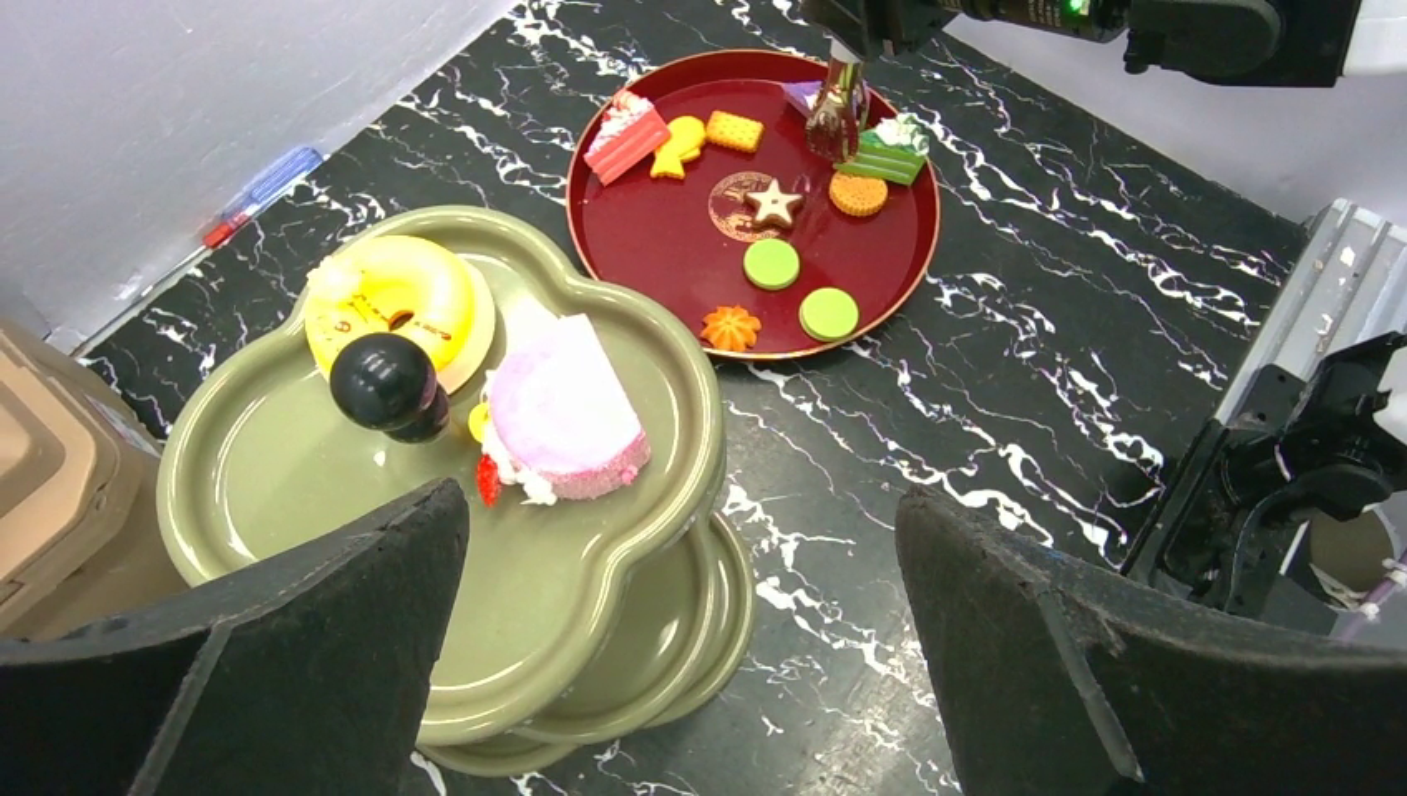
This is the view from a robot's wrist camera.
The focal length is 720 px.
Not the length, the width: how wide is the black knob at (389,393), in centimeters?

approx. 3.7 centimeters

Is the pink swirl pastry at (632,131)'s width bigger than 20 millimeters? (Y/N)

Y

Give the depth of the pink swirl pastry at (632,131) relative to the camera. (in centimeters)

approx. 58.4 centimeters

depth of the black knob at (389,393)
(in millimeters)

approx. 203 millimeters

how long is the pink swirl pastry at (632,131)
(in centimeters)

approx. 6.8 centimeters

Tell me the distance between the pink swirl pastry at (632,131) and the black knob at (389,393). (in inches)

approx. 17.4 inches

